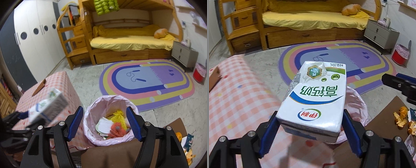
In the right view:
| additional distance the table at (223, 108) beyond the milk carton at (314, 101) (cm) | 7.0 |
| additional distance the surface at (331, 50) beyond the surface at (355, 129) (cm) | 116.8 |
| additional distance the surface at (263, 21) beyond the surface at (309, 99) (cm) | 82.2 |
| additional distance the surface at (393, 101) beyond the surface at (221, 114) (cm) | 22.9 |
